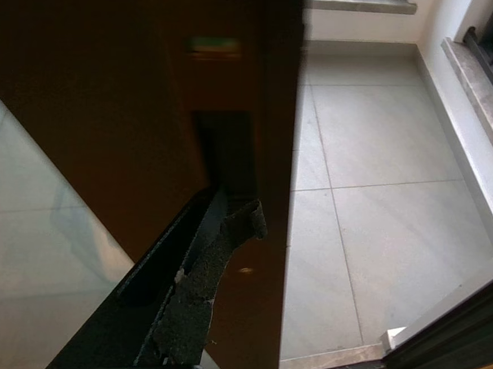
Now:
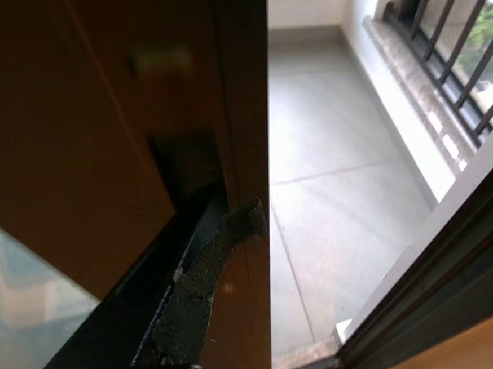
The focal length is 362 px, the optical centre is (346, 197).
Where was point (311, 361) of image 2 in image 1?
[358, 362]
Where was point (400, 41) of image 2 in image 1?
[478, 66]
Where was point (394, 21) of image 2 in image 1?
[474, 45]
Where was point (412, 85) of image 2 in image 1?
[485, 108]
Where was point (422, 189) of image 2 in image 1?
[482, 212]
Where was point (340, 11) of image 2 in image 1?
[418, 30]
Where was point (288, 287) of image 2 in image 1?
[342, 287]
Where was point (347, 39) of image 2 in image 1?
[421, 57]
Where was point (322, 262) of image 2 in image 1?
[377, 269]
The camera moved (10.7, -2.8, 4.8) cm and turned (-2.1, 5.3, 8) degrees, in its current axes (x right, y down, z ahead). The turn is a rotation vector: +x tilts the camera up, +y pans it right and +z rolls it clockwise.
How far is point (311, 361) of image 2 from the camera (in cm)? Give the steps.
Same point in image 1: (358, 362)
Lens distortion: small
Without the rotation = (358, 362) rotated by (2.1, -5.3, -8) degrees = (346, 345)
Parallax in x = 346 − 311 = 35 px
Pixels from centre = 346 − 346 = 0 px
Depth = (focal length × move right − pixels from centre × move ahead) / parallax = (362 × 10.7 − 0 × 4.8) / 35 = (3873.4 − 0) / 35 = 3873.4 / 35 = 110.7 cm
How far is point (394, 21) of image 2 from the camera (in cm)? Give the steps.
Same point in image 1: (474, 45)
Lens distortion: small
Without the rotation = (474, 45) rotated by (2.1, -5.3, -8) degrees = (416, 19)
Parallax in x = 416 − 394 = 22 px
Pixels from centre = 416 − 346 = 70 px
Depth = (focal length × move right − pixels from centre × move ahead) / parallax = (362 × 10.7 − 70 × 4.8) / 22 = (3873.4 − 336) / 22 = 3537.4 / 22 = 160.8 cm
